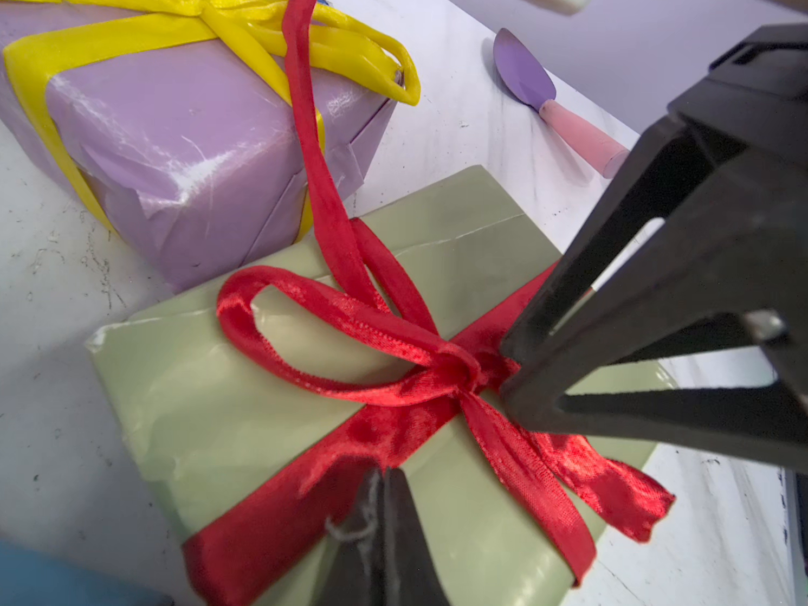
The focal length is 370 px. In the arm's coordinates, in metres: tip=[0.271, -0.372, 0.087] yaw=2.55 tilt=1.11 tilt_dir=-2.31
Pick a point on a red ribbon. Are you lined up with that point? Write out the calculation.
Red ribbon: at (240, 554)
Spot straight below the gripper: (341, 515)
Gap right in the picture ≈ -0.035 m
Gap up in the picture ≈ -0.013 m
Picture right, in the arm's axes = (cos(yaw), sin(yaw)) = (cos(2.55), sin(2.55)) = (-0.830, 0.558)
Picture up, in the arm's axes = (-sin(yaw), cos(yaw)) = (-0.558, -0.830)
Move = gap right · picture right + gap up · picture up = -0.035 · (-0.830, 0.558) + (-0.013) · (-0.558, -0.830) = (0.036, -0.009) m
Goal = tip + move = (0.271, -0.372) + (0.036, -0.009) = (0.307, -0.381) m
Distance to move = √(0.036² + (-0.009)²) = 0.037 m
Lined up (within 0.02 m)? 0.037 ≥ 0.02, so no
